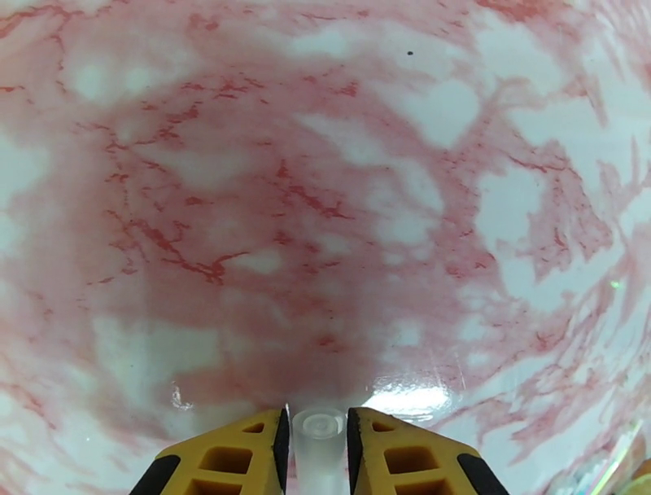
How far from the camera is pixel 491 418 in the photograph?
0.112 m

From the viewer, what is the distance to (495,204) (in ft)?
0.295

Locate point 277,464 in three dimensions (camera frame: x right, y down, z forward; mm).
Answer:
(-10, 50, 69)

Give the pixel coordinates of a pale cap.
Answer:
(317,444)

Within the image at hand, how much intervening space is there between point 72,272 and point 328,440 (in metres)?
0.086

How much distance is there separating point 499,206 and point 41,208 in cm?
12.7

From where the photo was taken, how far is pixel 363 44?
0.073 meters

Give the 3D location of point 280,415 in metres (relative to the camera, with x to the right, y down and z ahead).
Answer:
(-0.010, 0.043, 0.083)

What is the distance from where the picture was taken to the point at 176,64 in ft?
0.217

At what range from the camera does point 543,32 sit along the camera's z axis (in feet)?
0.265

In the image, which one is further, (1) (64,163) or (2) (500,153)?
(2) (500,153)

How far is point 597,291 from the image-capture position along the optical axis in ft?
0.367

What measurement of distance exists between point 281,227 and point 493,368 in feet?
0.287

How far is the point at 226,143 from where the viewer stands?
0.073 m

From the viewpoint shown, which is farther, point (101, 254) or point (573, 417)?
point (573, 417)

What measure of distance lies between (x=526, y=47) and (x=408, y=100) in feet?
0.181

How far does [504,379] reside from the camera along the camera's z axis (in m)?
0.107

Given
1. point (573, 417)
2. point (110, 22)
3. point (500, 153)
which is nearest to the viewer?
point (110, 22)
